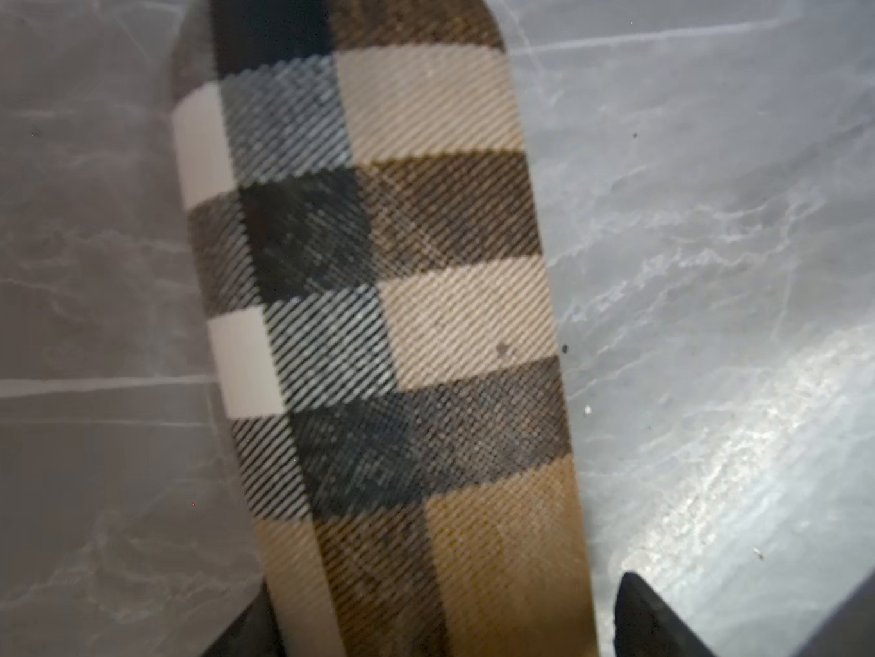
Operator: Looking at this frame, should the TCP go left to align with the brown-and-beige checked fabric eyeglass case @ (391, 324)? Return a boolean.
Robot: True
